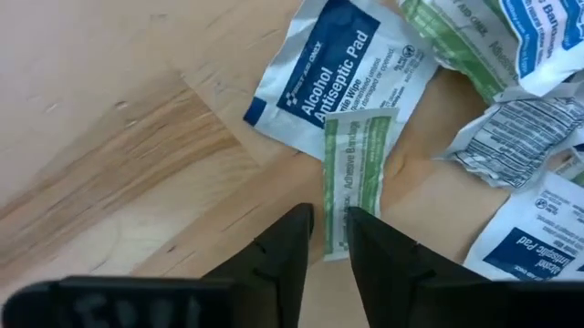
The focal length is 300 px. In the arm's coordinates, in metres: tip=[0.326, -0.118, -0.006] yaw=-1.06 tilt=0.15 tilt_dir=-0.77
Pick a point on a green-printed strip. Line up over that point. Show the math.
Green-printed strip: pixel (351, 169)
Going straight down, the gripper lands at: (321, 218)
Error right in the picture ≈ 0.007 m
Error up in the picture ≈ 0.021 m
Picture right, in the arm's axes = (cos(yaw), sin(yaw)) = (cos(-1.06), sin(-1.06)) = (0.489, -0.872)
Picture up, in the arm's axes = (-sin(yaw), cos(yaw)) = (0.872, 0.489)
Move = error right × picture right + error up × picture up = 0.007 × (0.489, -0.872) + 0.021 × (0.872, 0.489) = (0.022, 0.004) m
Target = tip + move = (0.326, -0.118) + (0.022, 0.004) = (0.348, -0.114) m
Length of the move = √(0.022² + 0.004²) = 0.022 m
Lined up already (within 0.02 m)? 0.022 ≥ 0.02, so no
